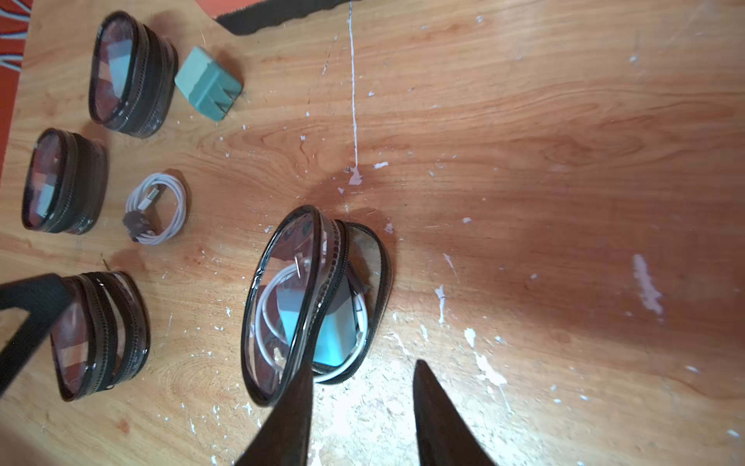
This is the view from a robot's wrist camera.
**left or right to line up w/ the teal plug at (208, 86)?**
left

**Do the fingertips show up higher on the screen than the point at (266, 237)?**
no

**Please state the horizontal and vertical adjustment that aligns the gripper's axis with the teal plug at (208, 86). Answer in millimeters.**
133 left, 89 up

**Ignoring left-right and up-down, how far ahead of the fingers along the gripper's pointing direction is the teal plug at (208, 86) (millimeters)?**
181

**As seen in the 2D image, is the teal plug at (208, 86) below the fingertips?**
no

